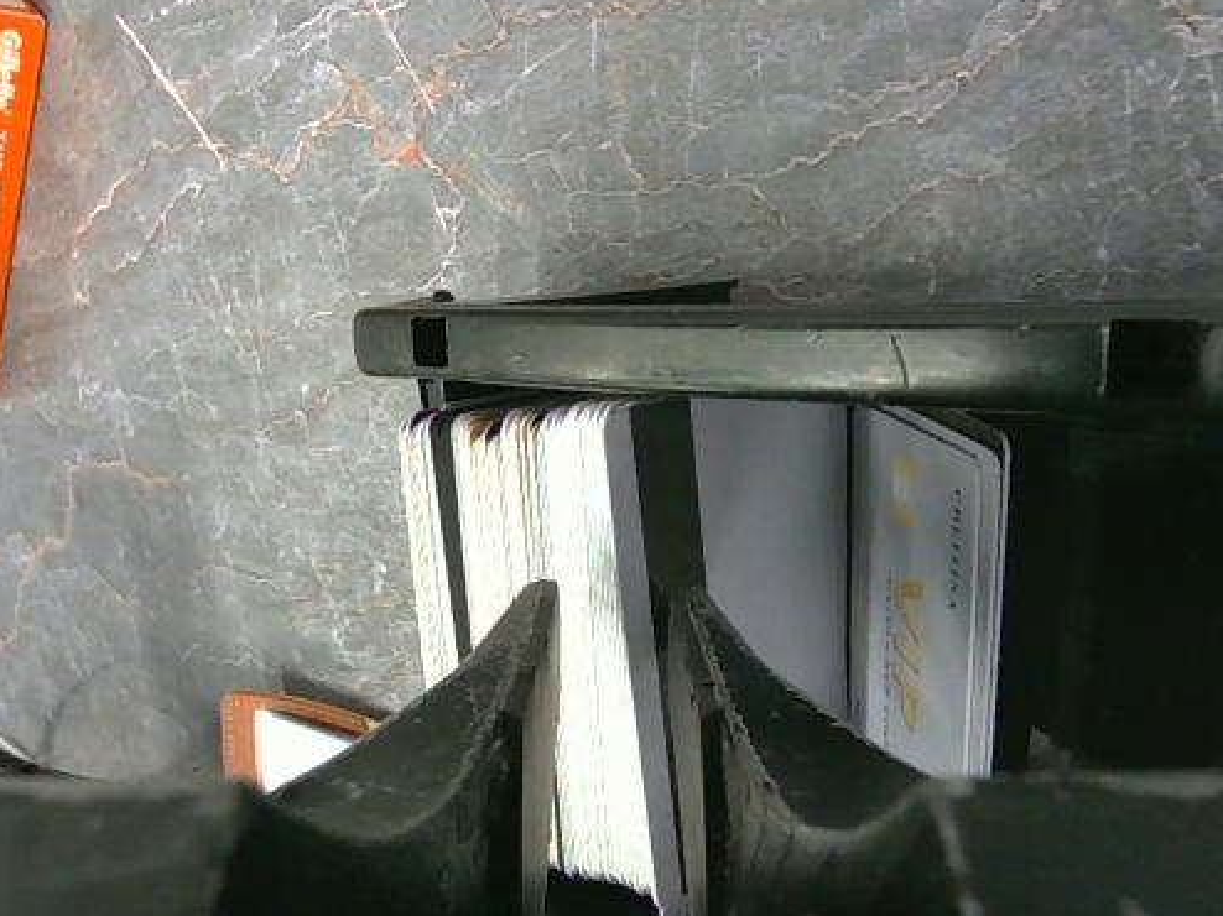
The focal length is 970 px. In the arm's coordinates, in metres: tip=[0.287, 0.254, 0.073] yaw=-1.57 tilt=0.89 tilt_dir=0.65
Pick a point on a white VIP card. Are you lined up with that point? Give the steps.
White VIP card: at (929, 476)
Where the gripper would land, going straight down: (618, 602)
Error right in the image ≈ 0.040 m
Error up in the image ≈ 0.021 m
Image right, in the arm's axes = (cos(yaw), sin(yaw)) = (cos(-1.57), sin(-1.57)) = (0.001, -1.000)
Image up, in the arm's axes = (-sin(yaw), cos(yaw)) = (1.000, 0.001)
Move = error right * image right + error up * image up = 0.040 * (0.001, -1.000) + 0.021 * (1.000, 0.001) = (0.021, -0.040) m
New position = tip + move = (0.287, 0.254) + (0.021, -0.040) = (0.308, 0.214) m
Distance to move = sqrt(0.021^2 + (-0.040)^2) = 0.045 m
Lined up (within 0.02 m)? 0.045 >= 0.02, so no
